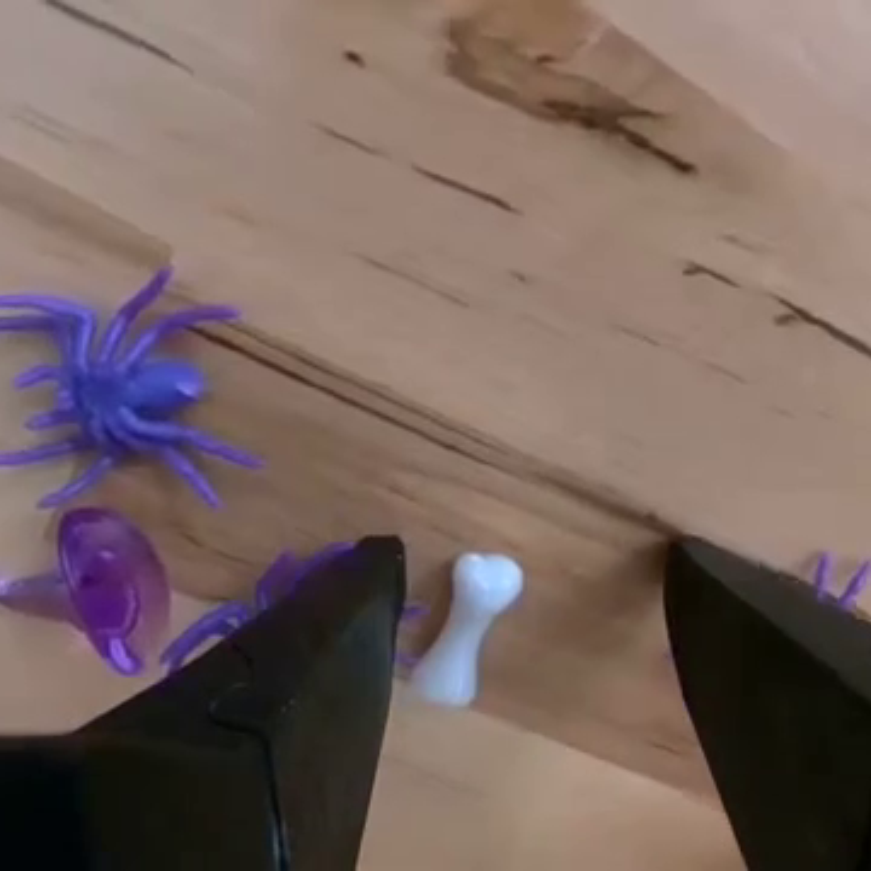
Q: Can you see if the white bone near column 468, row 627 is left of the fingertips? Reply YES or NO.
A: YES.
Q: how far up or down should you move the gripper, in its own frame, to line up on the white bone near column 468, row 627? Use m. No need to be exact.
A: Down by 0.01 meters.
